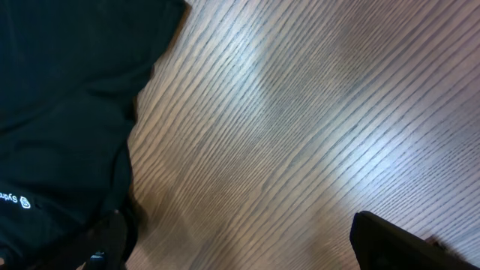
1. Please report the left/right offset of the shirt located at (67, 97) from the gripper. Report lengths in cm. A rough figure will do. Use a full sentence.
The sideways correction needed to align the end effector with the shirt located at (67, 97) is 21 centimetres to the left.
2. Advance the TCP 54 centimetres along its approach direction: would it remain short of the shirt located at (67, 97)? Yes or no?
No.
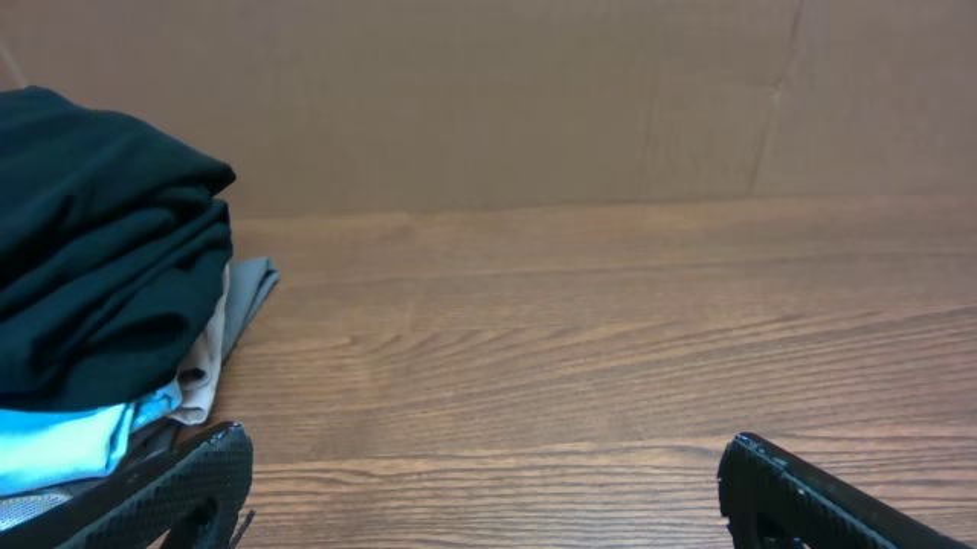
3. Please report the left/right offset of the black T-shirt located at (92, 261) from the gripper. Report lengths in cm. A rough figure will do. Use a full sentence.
The sideways correction needed to align the end effector with the black T-shirt located at (92, 261) is 23 centimetres to the left.
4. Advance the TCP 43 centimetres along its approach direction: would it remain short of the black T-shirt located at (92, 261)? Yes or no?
No.
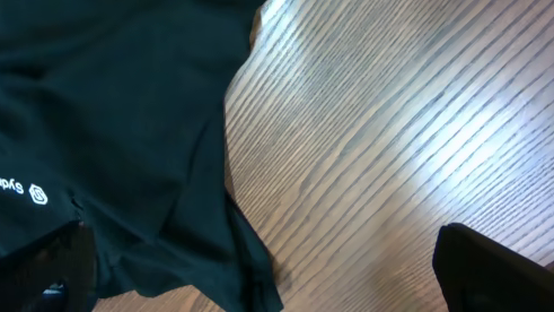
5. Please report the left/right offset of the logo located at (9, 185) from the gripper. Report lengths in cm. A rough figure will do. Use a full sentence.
The sideways correction needed to align the end effector with the logo located at (9, 185) is 26 centimetres to the left.
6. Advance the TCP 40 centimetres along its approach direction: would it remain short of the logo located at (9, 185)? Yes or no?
No.
